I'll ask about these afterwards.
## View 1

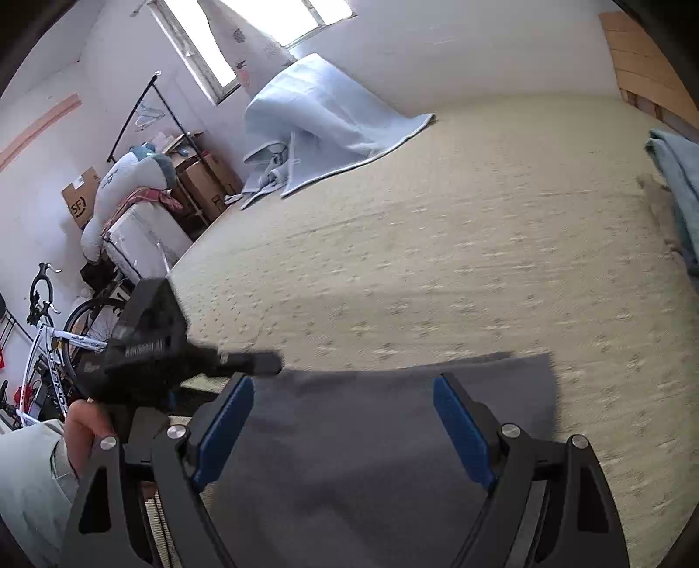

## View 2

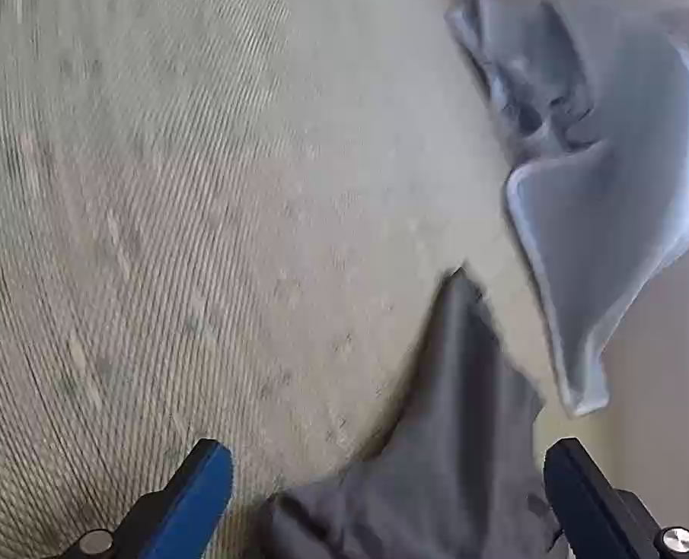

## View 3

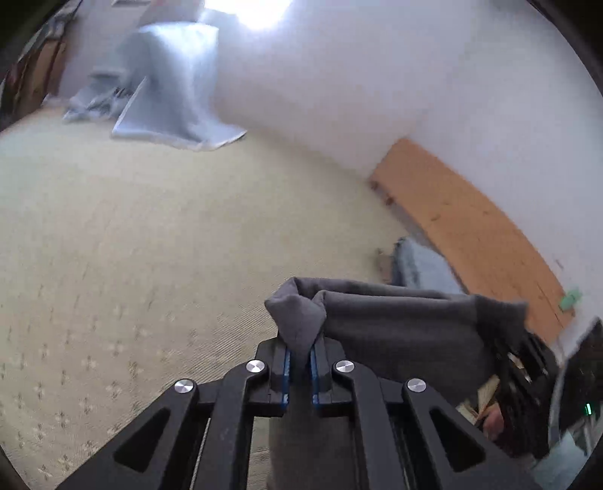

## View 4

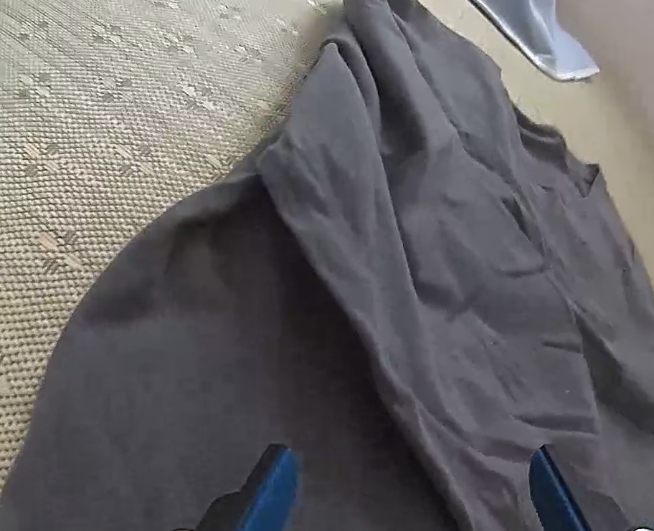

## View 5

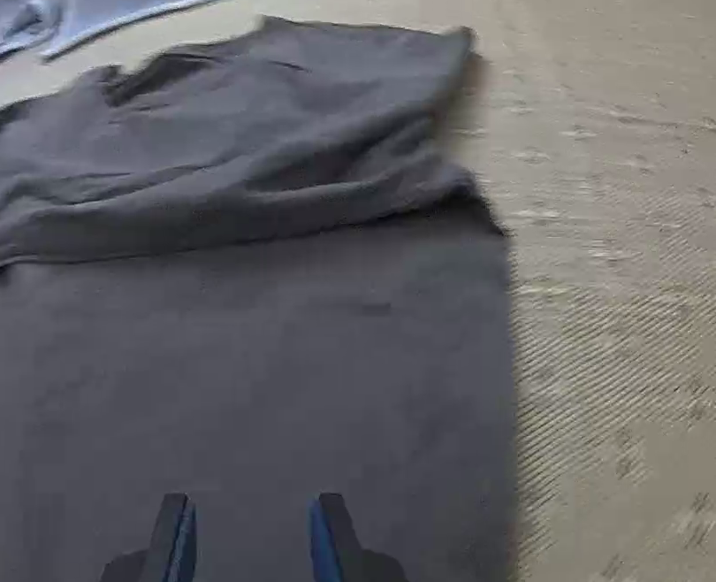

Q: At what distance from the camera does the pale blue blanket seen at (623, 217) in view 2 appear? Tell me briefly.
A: I'd estimate 0.542 m.
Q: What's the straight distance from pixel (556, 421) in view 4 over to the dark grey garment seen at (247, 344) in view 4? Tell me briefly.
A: The distance is about 0.169 m.
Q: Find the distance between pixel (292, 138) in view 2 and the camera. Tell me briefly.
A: 0.176 m.
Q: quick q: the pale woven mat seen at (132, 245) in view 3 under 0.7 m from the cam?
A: yes
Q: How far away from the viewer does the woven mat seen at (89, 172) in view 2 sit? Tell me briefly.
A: The camera is 0.099 m from the woven mat seen at (89, 172) in view 2.
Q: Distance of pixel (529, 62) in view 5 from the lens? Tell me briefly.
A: About 0.327 m from the camera.
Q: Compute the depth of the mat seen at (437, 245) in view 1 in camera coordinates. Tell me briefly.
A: It's about 0.289 m away.
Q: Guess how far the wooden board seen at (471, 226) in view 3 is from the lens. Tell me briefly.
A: Roughly 0.863 m.
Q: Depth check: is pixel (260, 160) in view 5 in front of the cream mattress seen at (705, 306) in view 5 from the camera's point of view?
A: no
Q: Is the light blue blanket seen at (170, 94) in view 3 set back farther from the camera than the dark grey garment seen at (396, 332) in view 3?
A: yes
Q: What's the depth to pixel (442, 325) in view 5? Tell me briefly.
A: It's about 0.203 m away.
